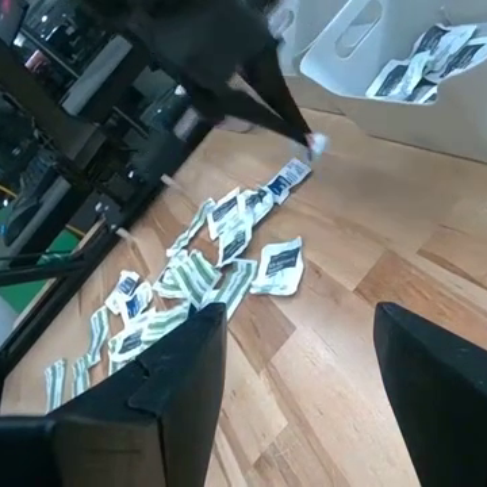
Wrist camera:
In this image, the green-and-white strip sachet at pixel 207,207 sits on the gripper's left.
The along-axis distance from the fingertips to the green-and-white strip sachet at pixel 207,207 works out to 41 cm.
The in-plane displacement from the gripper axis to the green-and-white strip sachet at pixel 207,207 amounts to 8 cm to the left and 9 cm down.
